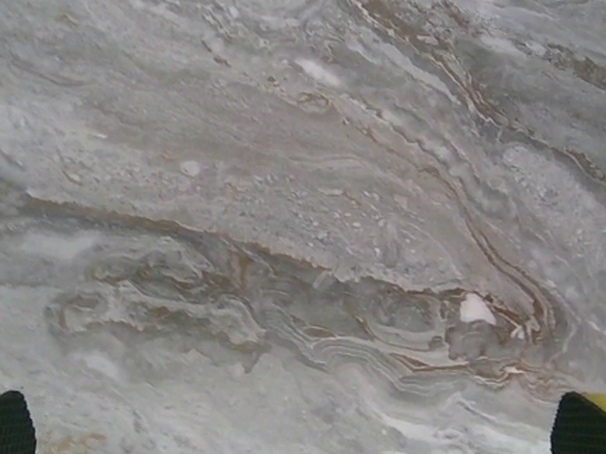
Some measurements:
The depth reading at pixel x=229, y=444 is 0.252 meters.
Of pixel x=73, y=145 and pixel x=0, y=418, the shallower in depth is pixel x=0, y=418.
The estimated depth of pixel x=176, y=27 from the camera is 0.350 meters.
